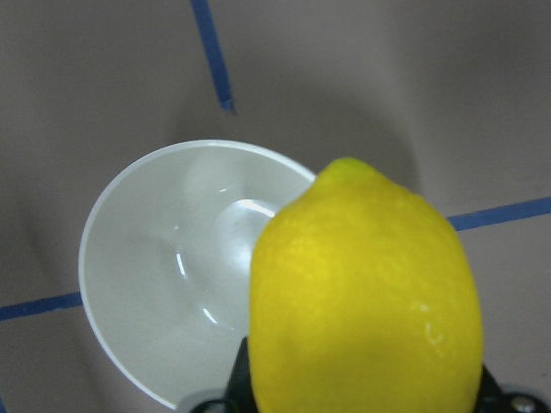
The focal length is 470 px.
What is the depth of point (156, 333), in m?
0.270
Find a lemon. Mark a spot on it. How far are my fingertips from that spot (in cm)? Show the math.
Where the fingertips would meet: pixel (352, 359), depth ≈ 16.0 cm
Lemon: pixel (366, 303), depth ≈ 11.6 cm
Ahead = object depth - fingertip depth = 11.6 - 16.0 = -4.4 cm
Right of the fingertips ≈ 0.0 cm
Down from the fingertips ≈ -3.0 cm
Distance = √(ahead² + right² + down²) = √((-4.4)² + 0.0² + (-3.0)²) = 5.3 cm
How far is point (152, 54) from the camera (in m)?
0.281
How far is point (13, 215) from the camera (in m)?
0.315
